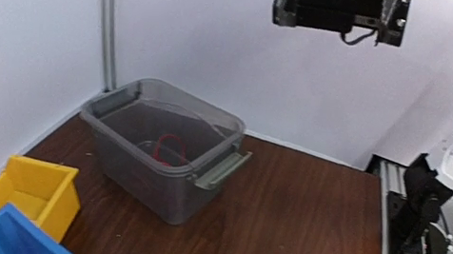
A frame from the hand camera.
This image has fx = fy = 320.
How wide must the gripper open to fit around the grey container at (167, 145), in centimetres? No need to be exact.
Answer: 19
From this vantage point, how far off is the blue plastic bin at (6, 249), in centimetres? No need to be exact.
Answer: 31
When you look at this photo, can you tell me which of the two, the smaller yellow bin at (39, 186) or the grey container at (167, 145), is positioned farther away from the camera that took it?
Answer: grey container
